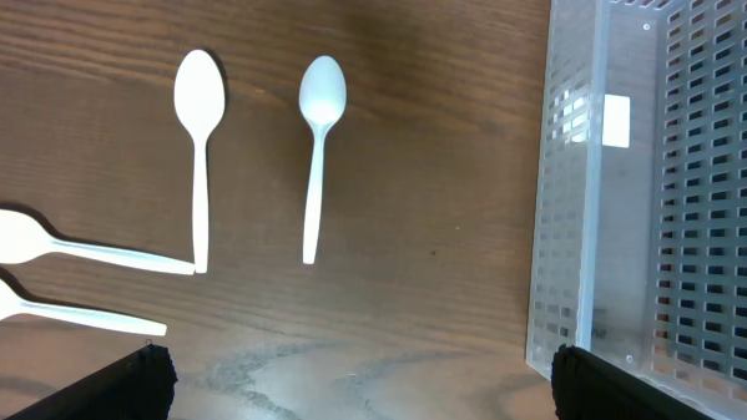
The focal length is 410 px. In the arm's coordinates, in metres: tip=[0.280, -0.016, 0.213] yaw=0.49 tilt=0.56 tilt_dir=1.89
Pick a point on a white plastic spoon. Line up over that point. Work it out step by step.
White plastic spoon: at (1, 236)
Going straight down, the gripper lands at: (327, 294)
Error right in the image ≈ -0.239 m
Error up in the image ≈ 0.040 m
Image right, in the arm's axes = (cos(yaw), sin(yaw)) = (cos(0.49), sin(0.49)) = (0.882, 0.471)
Image up, in the arm's axes = (-sin(yaw), cos(yaw)) = (-0.471, 0.882)
Move = error right · image right + error up · image up = -0.239 · (0.882, 0.471) + 0.040 · (-0.471, 0.882) = (-0.230, -0.077) m
New position = tip + move = (0.280, -0.016) + (-0.230, -0.077) = (0.050, -0.093) m
Length of the move = √((-0.230)² + (-0.077)²) = 0.243 m
Lined up before moving (within 0.02 m)? 0.243 ≥ 0.02, so no
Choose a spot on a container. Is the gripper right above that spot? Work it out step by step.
Container: at (642, 279)
Going straight down, the gripper lands at: (327, 294)
Error right in the image ≈ 0.267 m
Error up in the image ≈ 0.013 m
Image right, in the arm's axes = (cos(yaw), sin(yaw)) = (cos(0.49), sin(0.49)) = (0.882, 0.471)
Image up, in the arm's axes = (-sin(yaw), cos(yaw)) = (-0.471, 0.882)
Move = error right · image right + error up · image up = 0.267 · (0.882, 0.471) + 0.013 · (-0.471, 0.882) = (0.229, 0.137) m
New position = tip + move = (0.280, -0.016) + (0.229, 0.137) = (0.509, 0.121) m
Length of the move = √(0.229² + 0.137²) = 0.267 m
Lined up (within 0.02 m)? 0.267 ≥ 0.02, so no
